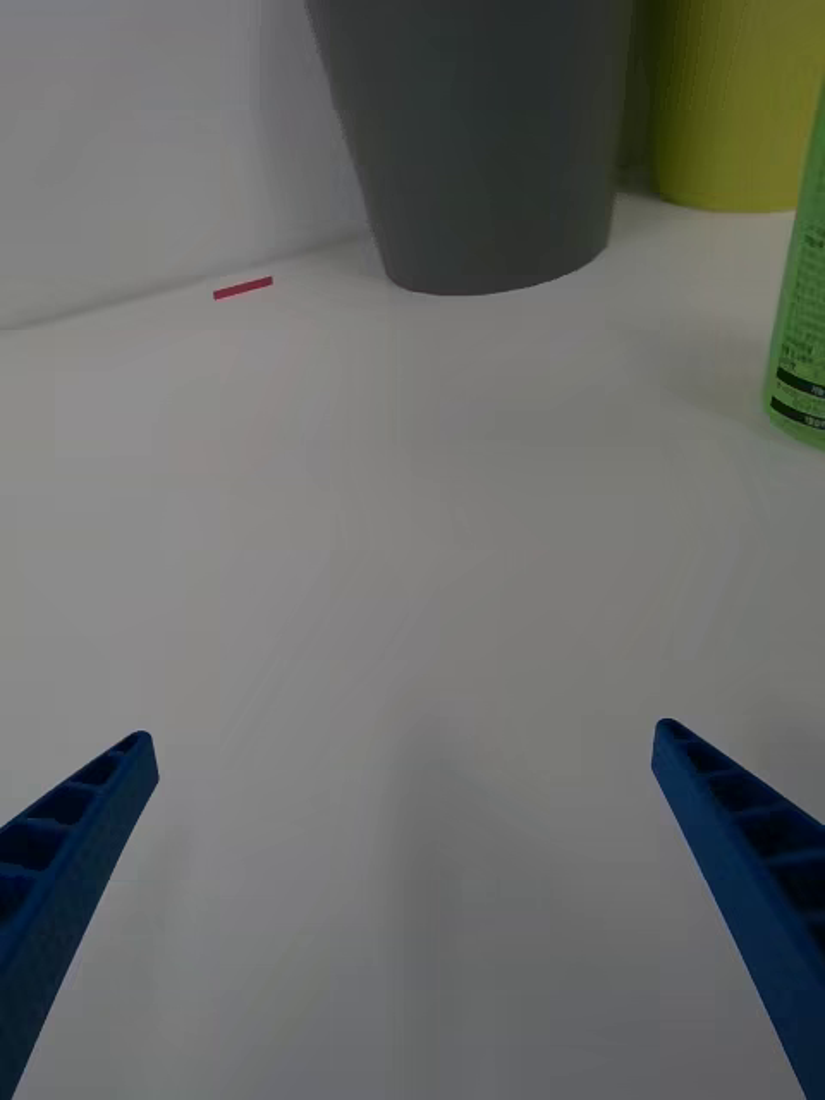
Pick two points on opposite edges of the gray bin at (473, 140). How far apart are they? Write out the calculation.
Actual size: about 15.9 cm
Edge pixels: (349, 147), (617, 147)
Apparent size = 617 - 349 = 268 px
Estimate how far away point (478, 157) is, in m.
0.363
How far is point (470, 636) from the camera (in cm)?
22.0
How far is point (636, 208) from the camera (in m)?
0.481
